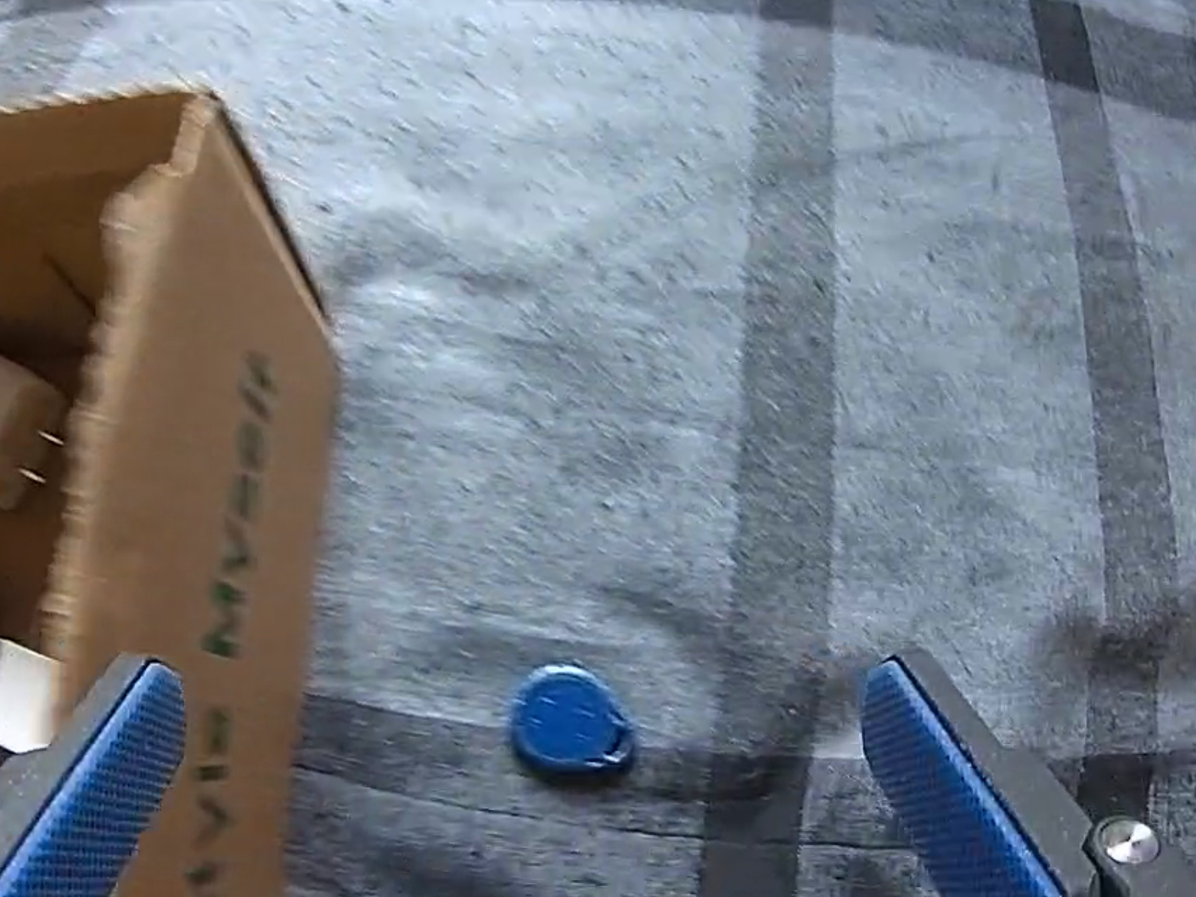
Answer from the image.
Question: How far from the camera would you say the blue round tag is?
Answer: Roughly 21.0 cm from the viewpoint.

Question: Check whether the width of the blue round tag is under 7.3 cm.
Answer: yes

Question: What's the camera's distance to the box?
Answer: Its depth is about 15.9 cm.

